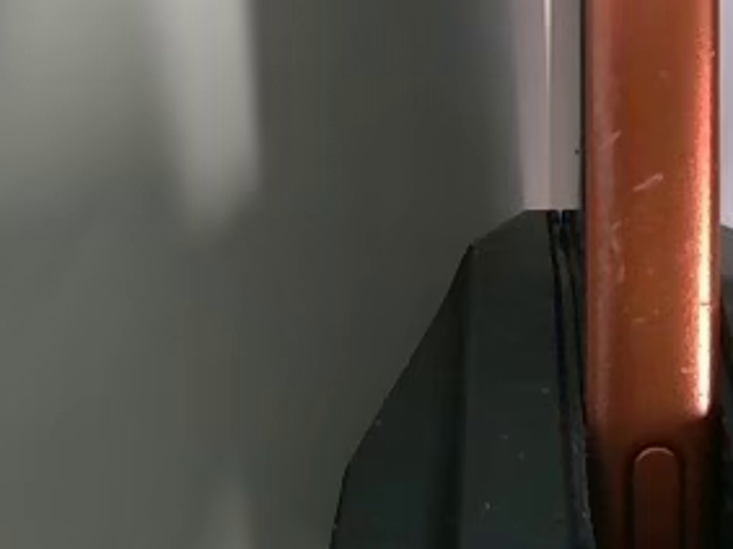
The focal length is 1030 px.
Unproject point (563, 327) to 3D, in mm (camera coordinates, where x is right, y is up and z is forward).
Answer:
(15, -4, 75)

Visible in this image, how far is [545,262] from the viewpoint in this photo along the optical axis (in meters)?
0.082

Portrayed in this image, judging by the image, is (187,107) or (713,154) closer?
(713,154)

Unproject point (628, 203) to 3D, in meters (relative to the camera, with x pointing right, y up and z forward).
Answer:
(0.017, 0.004, 0.063)

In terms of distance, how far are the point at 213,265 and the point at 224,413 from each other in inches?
0.52

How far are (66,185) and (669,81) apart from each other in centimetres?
4.8

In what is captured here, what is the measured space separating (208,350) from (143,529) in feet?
0.051

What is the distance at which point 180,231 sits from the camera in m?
0.092

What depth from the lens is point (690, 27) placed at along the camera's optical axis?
0.063 meters

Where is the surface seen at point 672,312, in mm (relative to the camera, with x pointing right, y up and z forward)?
(19, -2, 64)

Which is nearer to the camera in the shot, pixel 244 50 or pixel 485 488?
pixel 485 488

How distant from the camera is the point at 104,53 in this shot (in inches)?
3.42

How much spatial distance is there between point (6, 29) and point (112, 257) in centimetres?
2.0

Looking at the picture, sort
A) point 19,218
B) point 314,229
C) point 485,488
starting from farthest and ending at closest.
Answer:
point 314,229, point 19,218, point 485,488

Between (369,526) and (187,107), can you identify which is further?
(187,107)

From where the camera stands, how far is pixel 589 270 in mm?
65

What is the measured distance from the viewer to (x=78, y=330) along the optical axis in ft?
0.278

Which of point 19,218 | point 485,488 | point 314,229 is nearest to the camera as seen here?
point 485,488

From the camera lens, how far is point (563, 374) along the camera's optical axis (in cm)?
7.0

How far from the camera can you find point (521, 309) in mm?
76

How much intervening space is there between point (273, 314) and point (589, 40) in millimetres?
46

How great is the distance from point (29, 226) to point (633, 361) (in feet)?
0.154

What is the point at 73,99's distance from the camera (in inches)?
3.34
